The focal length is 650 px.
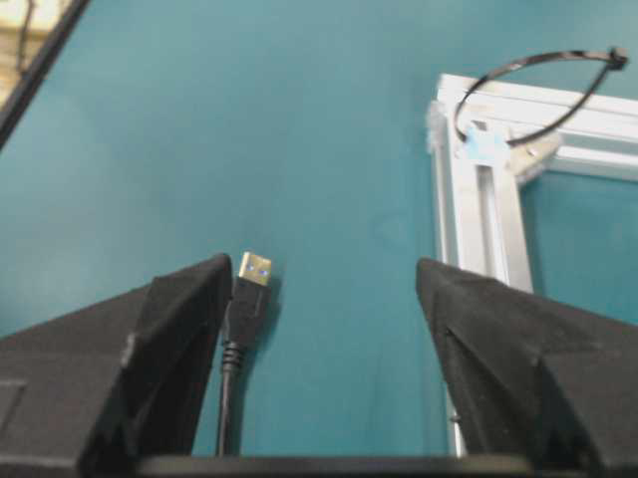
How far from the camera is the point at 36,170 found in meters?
0.29

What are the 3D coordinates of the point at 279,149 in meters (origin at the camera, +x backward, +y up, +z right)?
(-0.321, 0.049, -0.018)

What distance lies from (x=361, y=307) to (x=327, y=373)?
35 millimetres

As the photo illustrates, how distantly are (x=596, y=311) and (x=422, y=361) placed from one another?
8.8cm

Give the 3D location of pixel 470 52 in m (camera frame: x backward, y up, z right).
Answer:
(-0.383, 0.116, 0.092)

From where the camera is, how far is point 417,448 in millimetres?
244

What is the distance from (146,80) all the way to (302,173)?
0.10 meters

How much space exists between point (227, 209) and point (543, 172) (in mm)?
164

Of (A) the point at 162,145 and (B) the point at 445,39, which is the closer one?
(A) the point at 162,145

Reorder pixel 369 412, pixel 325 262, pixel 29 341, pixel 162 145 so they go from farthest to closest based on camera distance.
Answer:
pixel 162 145
pixel 325 262
pixel 369 412
pixel 29 341

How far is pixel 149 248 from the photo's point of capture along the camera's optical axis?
0.28m

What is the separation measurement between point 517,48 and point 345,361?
0.783ft

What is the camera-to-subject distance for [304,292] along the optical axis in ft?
0.91

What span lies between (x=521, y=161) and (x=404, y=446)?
0.14 m

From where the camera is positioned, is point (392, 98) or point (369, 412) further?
point (392, 98)

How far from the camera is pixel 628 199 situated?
330mm

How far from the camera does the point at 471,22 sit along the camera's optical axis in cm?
40.1

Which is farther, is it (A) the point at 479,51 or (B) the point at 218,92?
(A) the point at 479,51

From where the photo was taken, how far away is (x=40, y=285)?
262 mm

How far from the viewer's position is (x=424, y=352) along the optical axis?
26.7cm

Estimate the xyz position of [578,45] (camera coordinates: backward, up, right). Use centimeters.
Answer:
(-40.0, 12.5, 16.3)

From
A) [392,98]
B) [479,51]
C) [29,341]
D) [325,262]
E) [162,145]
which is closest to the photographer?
[29,341]

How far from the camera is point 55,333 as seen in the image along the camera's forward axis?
0.286ft
